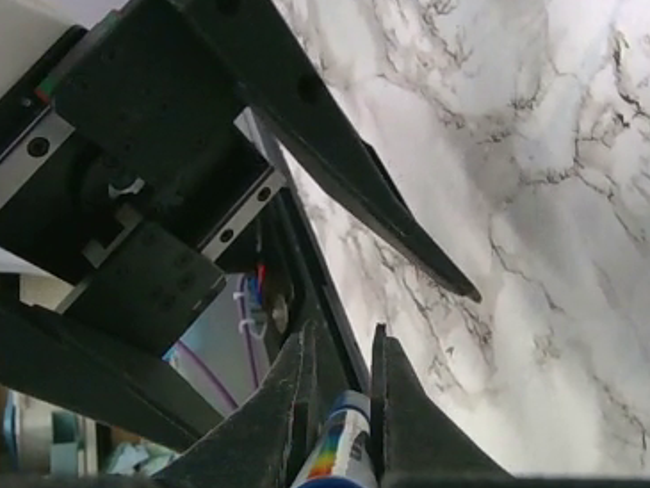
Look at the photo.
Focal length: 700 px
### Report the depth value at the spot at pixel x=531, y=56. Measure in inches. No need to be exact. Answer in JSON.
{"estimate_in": 10}

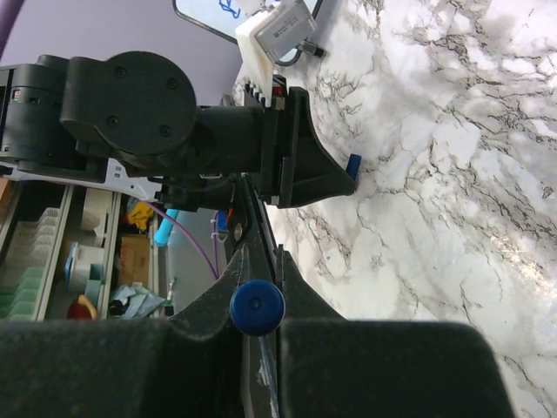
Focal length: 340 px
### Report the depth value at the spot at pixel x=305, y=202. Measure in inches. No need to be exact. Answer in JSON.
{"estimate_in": 12}

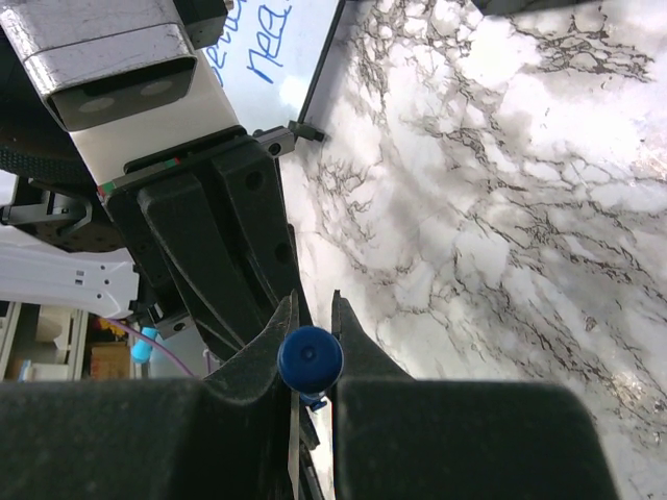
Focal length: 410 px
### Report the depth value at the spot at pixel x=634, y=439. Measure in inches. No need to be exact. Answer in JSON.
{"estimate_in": 7}

